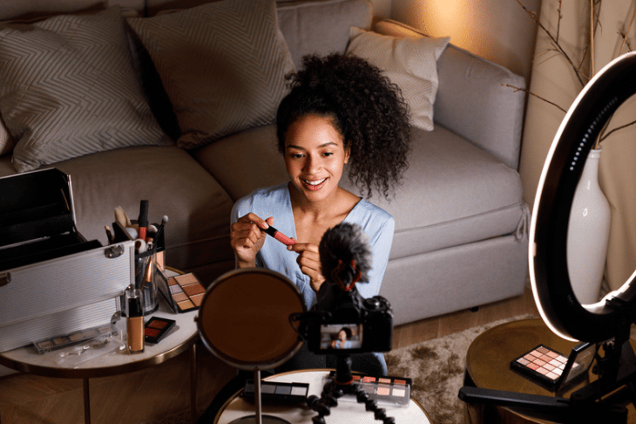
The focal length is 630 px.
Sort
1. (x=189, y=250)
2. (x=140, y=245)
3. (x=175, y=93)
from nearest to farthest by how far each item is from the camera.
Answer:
1. (x=140, y=245)
2. (x=189, y=250)
3. (x=175, y=93)

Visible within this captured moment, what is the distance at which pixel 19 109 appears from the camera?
2.00 meters

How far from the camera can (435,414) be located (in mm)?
1699

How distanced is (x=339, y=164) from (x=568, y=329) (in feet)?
2.43

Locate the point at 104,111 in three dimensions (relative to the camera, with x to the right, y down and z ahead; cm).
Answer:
(-70, -33, 209)

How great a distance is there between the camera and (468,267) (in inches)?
83.4

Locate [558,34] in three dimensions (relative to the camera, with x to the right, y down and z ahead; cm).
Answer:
(83, -61, 217)

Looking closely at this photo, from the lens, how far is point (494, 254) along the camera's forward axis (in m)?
2.15

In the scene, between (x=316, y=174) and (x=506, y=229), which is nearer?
(x=316, y=174)

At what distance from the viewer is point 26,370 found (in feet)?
3.87

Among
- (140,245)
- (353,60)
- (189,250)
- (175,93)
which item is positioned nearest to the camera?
(140,245)

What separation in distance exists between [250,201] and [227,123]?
810 mm

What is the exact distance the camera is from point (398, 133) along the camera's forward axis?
1.55 metres

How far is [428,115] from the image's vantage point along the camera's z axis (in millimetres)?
2359

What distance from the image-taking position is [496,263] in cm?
216

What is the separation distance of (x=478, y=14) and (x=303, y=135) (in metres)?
1.48

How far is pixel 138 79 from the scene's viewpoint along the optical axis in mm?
2352

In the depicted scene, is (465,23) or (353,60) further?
(465,23)

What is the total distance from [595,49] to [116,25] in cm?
163

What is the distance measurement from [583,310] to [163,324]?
33.1 inches

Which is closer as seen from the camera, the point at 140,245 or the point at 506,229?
the point at 140,245

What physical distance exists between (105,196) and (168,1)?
1050mm

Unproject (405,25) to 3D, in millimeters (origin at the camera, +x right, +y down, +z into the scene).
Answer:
(385, -817, 2781)
